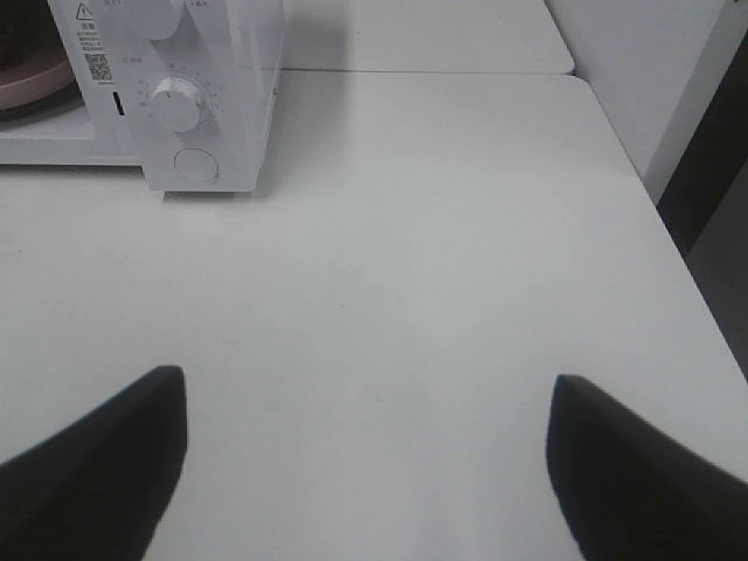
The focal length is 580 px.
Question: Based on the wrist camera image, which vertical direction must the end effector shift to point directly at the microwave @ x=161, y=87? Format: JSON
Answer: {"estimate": "up"}

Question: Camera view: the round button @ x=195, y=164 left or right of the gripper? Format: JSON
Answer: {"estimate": "left"}

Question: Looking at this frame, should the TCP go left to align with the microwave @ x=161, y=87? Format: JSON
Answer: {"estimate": true}

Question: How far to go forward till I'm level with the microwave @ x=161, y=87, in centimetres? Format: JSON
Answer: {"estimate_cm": 34.9}

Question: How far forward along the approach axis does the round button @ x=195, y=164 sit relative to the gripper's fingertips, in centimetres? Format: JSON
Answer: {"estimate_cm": 39.1}

